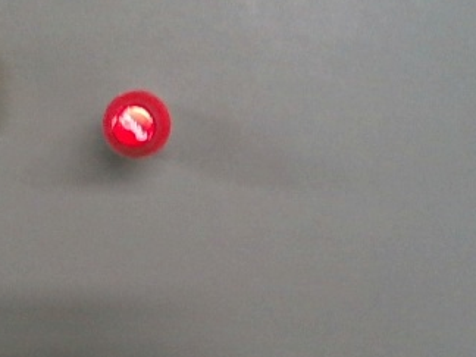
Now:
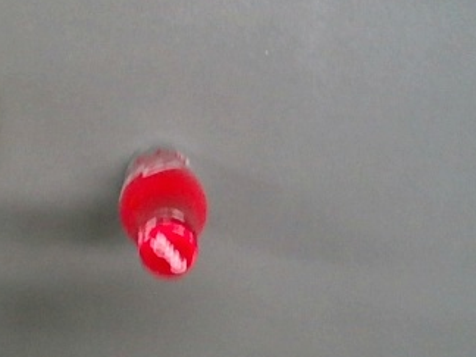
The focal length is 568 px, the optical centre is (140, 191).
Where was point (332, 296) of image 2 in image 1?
[291, 218]
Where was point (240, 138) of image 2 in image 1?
[202, 88]
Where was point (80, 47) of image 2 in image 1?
[69, 22]
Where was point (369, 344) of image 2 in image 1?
[326, 259]
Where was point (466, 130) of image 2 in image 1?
[388, 71]
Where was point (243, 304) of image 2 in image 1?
[216, 229]
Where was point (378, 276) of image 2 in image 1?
[328, 199]
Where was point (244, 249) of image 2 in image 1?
[213, 181]
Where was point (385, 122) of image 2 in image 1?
[320, 68]
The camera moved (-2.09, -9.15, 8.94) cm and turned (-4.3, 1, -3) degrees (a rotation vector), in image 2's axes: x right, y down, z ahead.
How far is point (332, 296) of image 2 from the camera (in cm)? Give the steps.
In image 1: (291, 218)
Lens distortion: small
With the camera's turn undone = (291, 218) rotated by (4.3, -1, 3) degrees = (280, 183)
Shift in y = 183 - 296 = -113 px
Pixels from centre = 183 - 191 = -8 px
Depth = (focal length * move down - pixels from centre * move ahead) / shift = (568 * (-9.15) - (-8) * 8.94) / (-113) = (-5197.2 - (-71.52)) / (-113) = -5125.68 / (-113) = 45.4 cm
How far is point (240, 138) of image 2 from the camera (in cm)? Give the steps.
In image 1: (202, 88)
Lens distortion: small
With the camera's turn undone = (202, 88) rotated by (4.3, -1, 3) degrees = (199, 47)
Shift in y = 47 - 138 = -91 px
Pixels from centre = 47 - 191 = -144 px
Depth = (focal length * move down - pixels from centre * move ahead) / shift = (568 * (-9.15) - (-144) * 8.94) / (-91) = (-5197.2 - (-1287.36)) / (-91) = -3909.84 / (-91) = 43.0 cm
